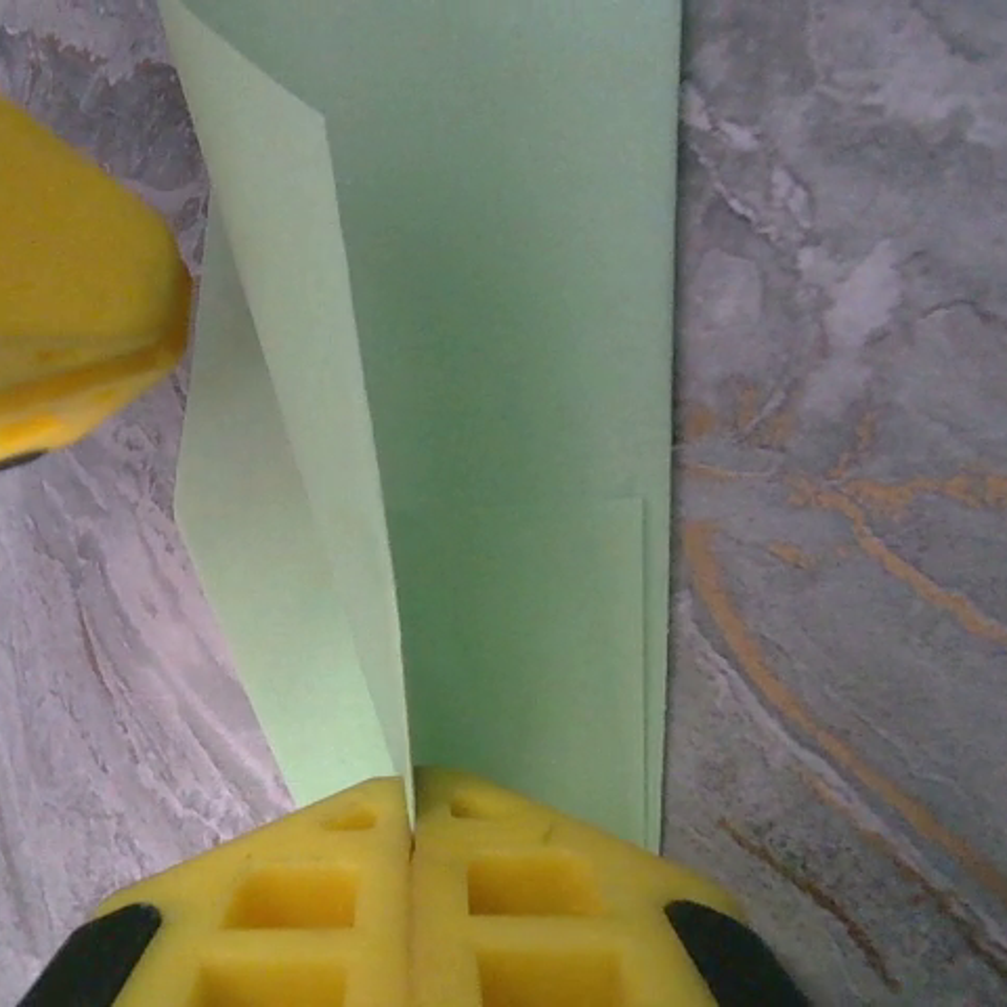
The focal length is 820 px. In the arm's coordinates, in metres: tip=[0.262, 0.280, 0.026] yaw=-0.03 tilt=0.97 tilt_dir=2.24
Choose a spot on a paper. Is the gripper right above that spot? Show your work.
Paper: at (445, 177)
Spot straight below the gripper: (469, 805)
Error right in the image ~ 0.006 m (as if seen from straight overhead; perspective puts the point's pixel left of the landing spot)
Error up in the image ~ 0.081 m
Image right, in the arm's axes = (cos(yaw), sin(yaw)) = (cos(-0.03), sin(-0.03)) = (1.000, -0.030)
Image up, in the arm's axes = (-sin(yaw), cos(yaw)) = (0.030, 1.000)
Move = error right * image right + error up * image up = 0.006 * (1.000, -0.030) + 0.081 * (0.030, 1.000) = (0.008, 0.081) m
New position = tip + move = (0.262, 0.280) + (0.008, 0.081) = (0.270, 0.361) m
Distance to move = sqrt(0.008**2 + 0.081**2) = 0.081 m
Lined up (within 0.02 m)? 0.081 >= 0.02, so no
